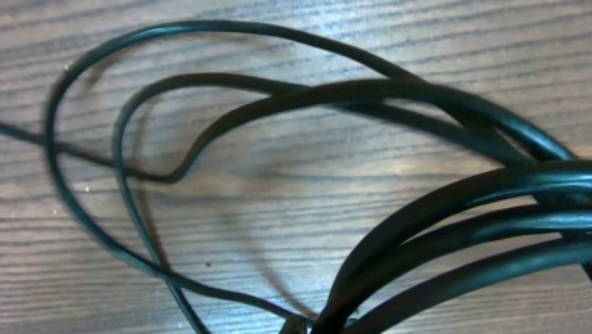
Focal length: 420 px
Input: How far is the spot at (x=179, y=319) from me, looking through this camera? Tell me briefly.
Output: I'd estimate 23.2 centimetres.
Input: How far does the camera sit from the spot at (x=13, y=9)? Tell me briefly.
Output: It's about 20.2 centimetres away.
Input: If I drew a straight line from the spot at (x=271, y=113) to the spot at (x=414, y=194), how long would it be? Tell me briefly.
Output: The distance is about 9.3 centimetres.
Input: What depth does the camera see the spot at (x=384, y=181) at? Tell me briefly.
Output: The depth is 23.2 centimetres.
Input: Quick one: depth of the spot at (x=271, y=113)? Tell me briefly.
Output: Roughly 21.6 centimetres from the viewpoint.
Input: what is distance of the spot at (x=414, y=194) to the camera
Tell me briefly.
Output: Approximately 23.5 centimetres.
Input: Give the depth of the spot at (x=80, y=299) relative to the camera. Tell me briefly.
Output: Around 22.5 centimetres.
